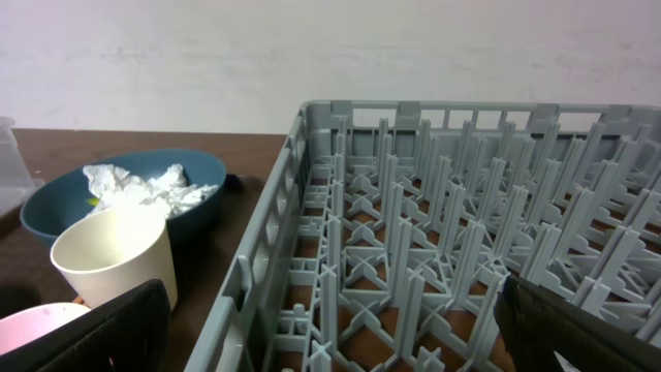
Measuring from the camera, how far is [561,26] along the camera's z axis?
0.503 metres

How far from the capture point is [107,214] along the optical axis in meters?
0.267

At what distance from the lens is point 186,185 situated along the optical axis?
0.444 meters

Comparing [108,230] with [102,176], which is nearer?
[108,230]

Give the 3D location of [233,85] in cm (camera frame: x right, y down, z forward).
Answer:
(-16.3, -17.3, 58.3)

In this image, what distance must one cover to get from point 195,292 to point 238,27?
0.420 metres

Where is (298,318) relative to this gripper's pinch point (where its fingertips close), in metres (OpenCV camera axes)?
(-0.022, 0.071, 0.169)

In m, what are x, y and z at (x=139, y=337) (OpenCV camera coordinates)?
(-0.046, 0.038, 0.082)

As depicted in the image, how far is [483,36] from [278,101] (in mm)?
348

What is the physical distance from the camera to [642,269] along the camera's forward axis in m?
0.305

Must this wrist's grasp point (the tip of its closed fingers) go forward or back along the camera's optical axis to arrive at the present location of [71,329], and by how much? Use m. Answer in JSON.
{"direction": "back", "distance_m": 0.032}

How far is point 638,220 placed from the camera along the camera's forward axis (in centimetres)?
29.3

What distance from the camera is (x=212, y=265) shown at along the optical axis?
0.332 m

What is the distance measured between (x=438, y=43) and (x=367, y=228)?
348 millimetres

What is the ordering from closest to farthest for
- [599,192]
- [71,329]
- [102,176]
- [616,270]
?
1. [71,329]
2. [616,270]
3. [599,192]
4. [102,176]

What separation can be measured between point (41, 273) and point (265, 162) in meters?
0.292

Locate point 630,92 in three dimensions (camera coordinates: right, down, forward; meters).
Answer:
(0.494, -0.150, 0.542)

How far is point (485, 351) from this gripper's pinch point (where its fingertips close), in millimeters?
194

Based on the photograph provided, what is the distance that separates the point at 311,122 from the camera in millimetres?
469

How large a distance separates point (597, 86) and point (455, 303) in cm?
49.4

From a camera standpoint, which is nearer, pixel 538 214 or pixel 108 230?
pixel 108 230

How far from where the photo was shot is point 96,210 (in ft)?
1.152

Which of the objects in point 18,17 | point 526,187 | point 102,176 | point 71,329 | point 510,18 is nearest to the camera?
point 71,329

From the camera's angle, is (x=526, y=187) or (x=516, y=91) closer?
(x=526, y=187)

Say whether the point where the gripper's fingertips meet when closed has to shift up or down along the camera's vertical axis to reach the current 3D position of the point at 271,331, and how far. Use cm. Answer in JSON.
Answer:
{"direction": "down", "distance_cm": 7.2}

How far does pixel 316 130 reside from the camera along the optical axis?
480 millimetres

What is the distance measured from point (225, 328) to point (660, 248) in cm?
42.7
